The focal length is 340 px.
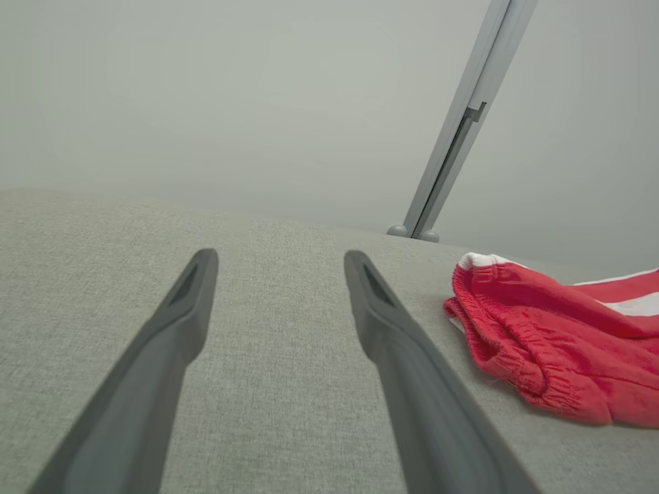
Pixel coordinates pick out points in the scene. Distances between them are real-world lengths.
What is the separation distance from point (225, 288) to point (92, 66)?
55.2 centimetres

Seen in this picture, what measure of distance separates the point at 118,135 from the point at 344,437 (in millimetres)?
660

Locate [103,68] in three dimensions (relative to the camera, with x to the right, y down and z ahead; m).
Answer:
(-0.395, -0.314, 0.530)

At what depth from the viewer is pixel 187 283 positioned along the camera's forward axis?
0.283 ft

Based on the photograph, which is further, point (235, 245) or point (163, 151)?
point (163, 151)

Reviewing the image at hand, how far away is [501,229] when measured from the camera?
0.756 m

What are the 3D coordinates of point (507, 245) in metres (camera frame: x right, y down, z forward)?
(0.388, -0.003, 0.778)

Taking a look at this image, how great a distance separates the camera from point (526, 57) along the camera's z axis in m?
0.574

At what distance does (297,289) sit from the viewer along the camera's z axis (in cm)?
27.8

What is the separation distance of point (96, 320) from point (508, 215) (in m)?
0.756

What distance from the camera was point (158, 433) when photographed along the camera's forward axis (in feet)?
0.200

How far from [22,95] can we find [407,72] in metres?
0.703

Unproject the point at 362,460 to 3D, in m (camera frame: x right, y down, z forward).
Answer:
(0.017, 0.110, 0.177)

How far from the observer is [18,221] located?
0.283m

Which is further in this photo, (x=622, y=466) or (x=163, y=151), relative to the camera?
(x=163, y=151)

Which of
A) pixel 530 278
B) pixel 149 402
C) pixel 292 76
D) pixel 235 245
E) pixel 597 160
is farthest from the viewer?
pixel 597 160

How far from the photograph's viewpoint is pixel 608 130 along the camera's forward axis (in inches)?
25.51

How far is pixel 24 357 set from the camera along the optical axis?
0.570 ft

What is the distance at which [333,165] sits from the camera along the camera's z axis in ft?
2.140

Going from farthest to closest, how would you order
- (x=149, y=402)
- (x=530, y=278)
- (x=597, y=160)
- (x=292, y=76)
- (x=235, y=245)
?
(x=597, y=160)
(x=292, y=76)
(x=235, y=245)
(x=530, y=278)
(x=149, y=402)

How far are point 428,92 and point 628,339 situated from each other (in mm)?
474

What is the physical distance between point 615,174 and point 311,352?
0.771 meters

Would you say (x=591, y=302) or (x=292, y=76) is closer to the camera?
(x=591, y=302)
